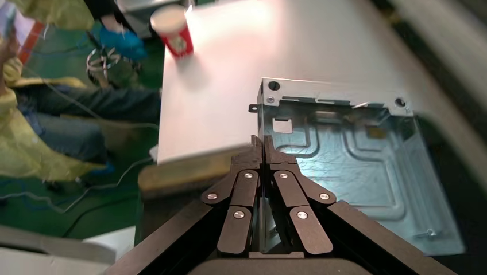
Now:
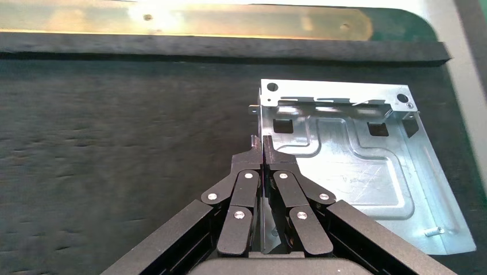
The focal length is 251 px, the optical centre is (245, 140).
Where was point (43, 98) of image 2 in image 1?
hidden
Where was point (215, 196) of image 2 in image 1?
on the gripper
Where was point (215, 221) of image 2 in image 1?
on the gripper
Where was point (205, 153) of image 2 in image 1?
hidden
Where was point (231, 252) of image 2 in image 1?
on the gripper
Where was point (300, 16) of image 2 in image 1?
hidden
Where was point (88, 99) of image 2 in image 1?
hidden
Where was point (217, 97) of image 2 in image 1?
hidden
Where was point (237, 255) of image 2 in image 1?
on the gripper
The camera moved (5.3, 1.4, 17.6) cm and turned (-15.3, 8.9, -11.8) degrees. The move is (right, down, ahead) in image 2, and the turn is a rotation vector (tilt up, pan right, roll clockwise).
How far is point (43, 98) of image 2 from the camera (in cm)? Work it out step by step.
In image 1: hidden, so can't triangulate
Depth: about 20.2 cm
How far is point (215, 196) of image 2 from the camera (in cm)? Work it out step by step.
In image 1: it moves with the camera, so can't triangulate
Depth: about 10.1 cm
